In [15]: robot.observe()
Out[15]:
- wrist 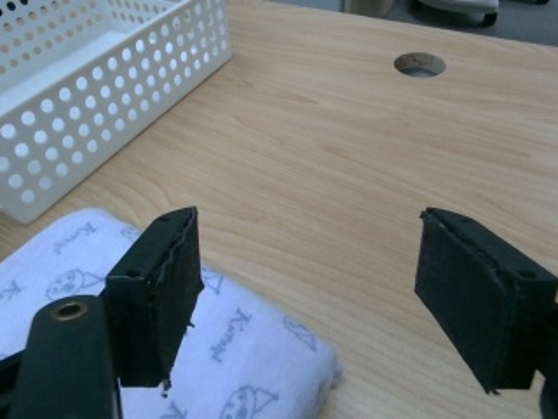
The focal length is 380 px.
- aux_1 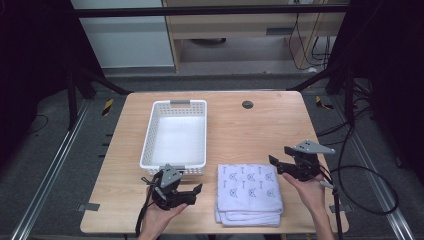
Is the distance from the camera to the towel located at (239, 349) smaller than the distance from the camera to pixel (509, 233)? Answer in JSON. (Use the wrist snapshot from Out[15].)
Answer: {"estimate": true}
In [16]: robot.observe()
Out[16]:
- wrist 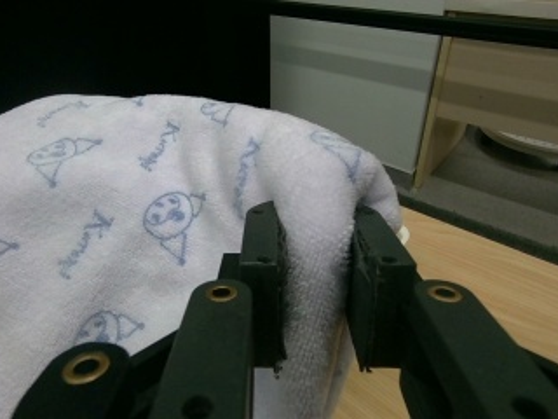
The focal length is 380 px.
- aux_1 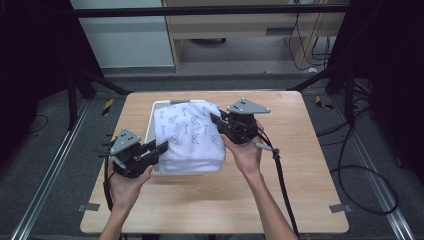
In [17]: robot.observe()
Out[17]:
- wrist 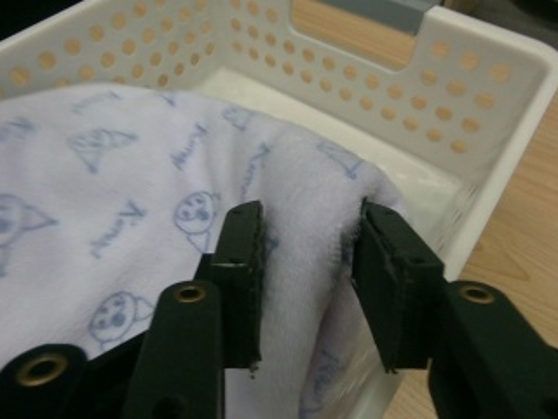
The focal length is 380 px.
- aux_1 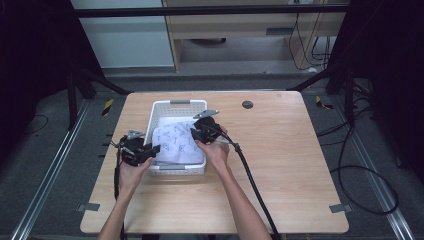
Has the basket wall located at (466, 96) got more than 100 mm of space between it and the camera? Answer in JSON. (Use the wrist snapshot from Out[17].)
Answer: {"estimate": true}
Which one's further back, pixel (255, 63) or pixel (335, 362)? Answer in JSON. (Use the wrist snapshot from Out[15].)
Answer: {"estimate": "pixel (255, 63)"}
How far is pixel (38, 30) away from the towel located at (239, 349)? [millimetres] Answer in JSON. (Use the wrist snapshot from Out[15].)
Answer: {"estimate_mm": 427}
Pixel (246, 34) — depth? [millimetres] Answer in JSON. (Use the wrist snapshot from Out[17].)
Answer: {"estimate_mm": 254}
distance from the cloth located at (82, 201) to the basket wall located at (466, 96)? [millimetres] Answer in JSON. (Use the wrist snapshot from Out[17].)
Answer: {"estimate_mm": 187}
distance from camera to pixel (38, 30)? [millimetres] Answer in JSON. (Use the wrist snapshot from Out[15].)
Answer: {"estimate_mm": 409}
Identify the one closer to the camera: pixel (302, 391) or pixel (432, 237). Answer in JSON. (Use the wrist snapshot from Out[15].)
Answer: {"estimate": "pixel (432, 237)"}
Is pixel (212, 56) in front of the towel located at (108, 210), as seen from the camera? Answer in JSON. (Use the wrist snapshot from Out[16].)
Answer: {"estimate": false}
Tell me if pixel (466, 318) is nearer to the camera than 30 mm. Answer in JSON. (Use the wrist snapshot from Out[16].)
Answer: {"estimate": false}
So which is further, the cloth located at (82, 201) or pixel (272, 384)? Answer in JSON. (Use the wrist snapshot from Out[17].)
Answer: {"estimate": "cloth located at (82, 201)"}
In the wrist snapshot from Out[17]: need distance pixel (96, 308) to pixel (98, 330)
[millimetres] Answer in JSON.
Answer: {"estimate_mm": 9}
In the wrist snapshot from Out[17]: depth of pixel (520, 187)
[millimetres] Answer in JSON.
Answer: {"estimate_mm": 224}
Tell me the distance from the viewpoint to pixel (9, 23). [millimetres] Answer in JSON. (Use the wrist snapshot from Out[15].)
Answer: {"estimate_mm": 385}
